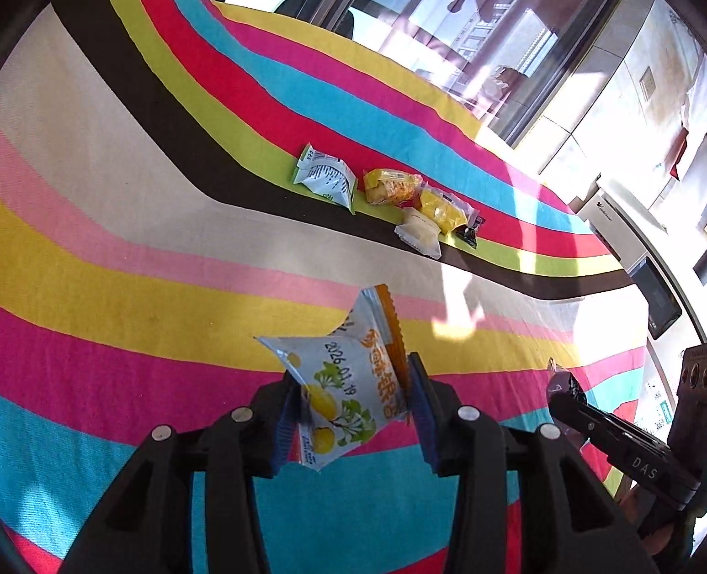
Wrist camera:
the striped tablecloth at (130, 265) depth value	12.1 cm.
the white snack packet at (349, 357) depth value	8.9 cm.
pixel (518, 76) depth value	51.1 cm.
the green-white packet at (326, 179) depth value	25.2 cm.
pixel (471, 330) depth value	23.3 cm.
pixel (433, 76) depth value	55.7 cm.
